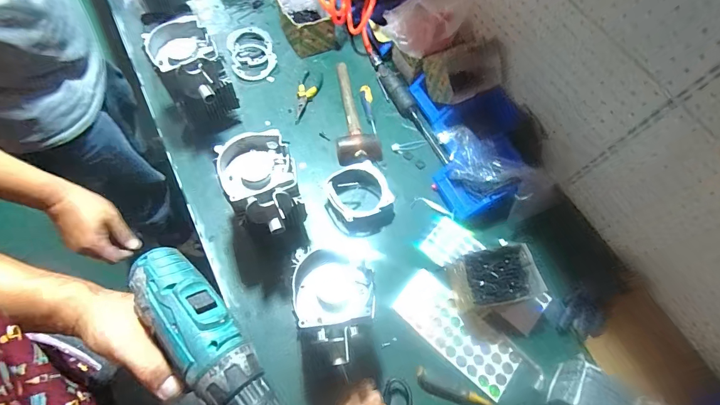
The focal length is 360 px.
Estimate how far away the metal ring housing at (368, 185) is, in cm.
78.1
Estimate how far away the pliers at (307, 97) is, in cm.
89.2
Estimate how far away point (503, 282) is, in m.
0.641
